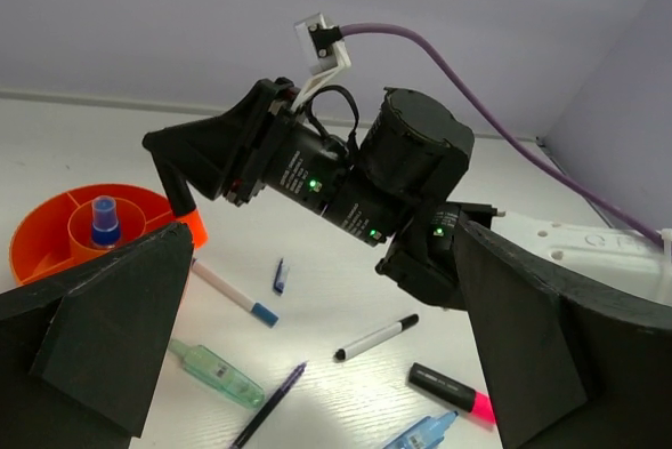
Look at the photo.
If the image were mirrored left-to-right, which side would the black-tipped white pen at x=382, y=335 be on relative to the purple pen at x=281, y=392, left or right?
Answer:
left
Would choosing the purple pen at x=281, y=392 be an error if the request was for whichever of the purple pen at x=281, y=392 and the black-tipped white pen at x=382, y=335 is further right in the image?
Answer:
yes
